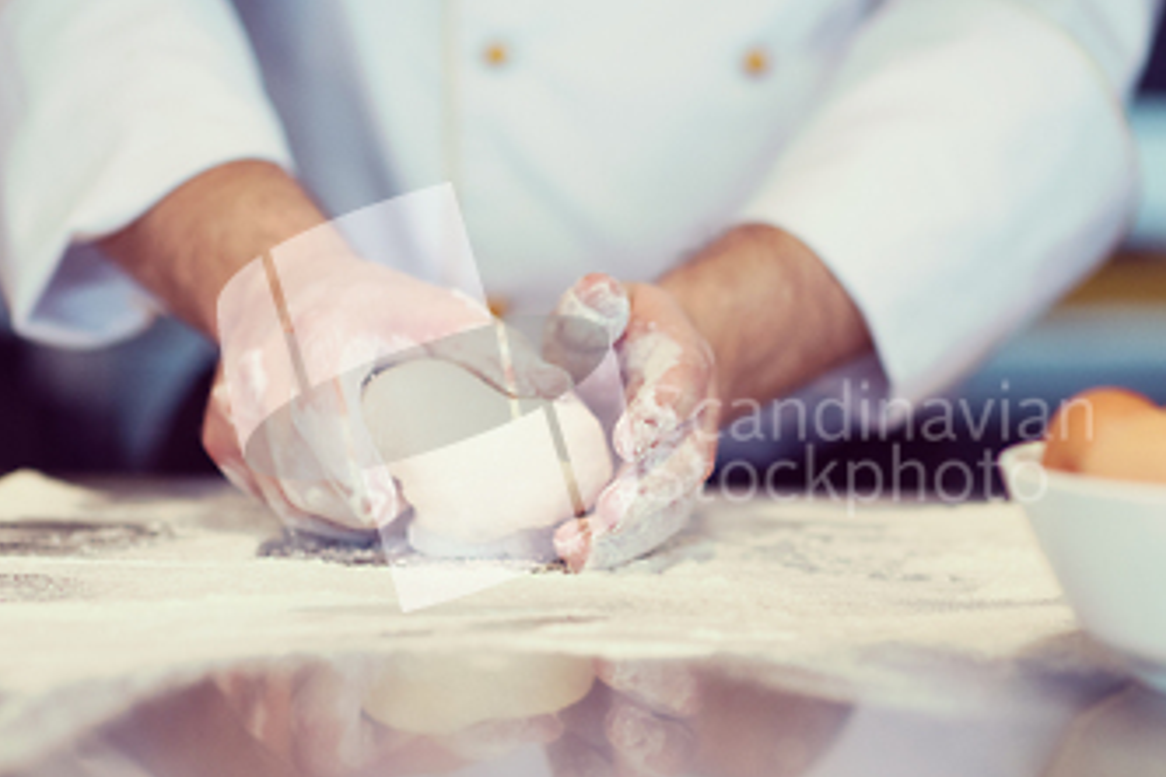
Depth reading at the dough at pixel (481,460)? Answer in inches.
29.8
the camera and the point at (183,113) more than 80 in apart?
no
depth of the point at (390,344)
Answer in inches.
30.9
